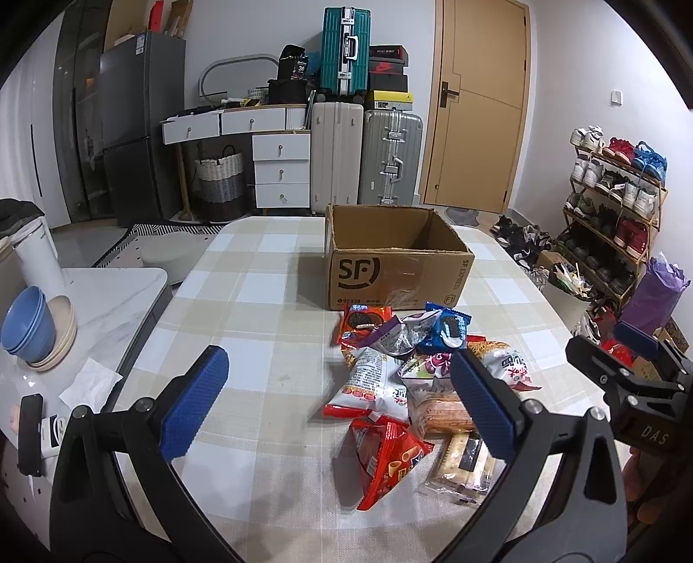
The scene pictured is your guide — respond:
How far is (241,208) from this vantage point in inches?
66.47

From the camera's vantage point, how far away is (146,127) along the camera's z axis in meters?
1.18

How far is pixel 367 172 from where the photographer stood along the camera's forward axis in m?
1.50

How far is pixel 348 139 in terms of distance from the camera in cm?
138.4

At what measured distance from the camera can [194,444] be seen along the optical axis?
7.66 inches

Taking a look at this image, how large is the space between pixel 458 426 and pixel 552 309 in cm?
37.2

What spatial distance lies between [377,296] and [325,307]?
7.8 cm

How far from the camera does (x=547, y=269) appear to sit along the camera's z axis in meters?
1.18

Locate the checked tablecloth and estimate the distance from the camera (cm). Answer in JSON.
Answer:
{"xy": [260, 303], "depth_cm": 37.8}

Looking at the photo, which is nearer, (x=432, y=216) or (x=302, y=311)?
(x=302, y=311)

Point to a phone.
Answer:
[30, 433]

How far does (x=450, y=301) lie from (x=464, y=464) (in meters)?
0.24

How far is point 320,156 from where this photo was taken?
1444 mm

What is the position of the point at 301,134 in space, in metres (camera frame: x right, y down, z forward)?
(-0.221, -0.807, 1.365)

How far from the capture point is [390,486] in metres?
0.16

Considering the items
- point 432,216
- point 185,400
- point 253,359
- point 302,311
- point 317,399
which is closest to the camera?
point 185,400

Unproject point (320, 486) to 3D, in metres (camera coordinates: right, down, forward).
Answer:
(-0.017, 0.187, 0.180)

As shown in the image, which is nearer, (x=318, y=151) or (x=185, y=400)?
(x=185, y=400)

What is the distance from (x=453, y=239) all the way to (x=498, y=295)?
6.03 inches
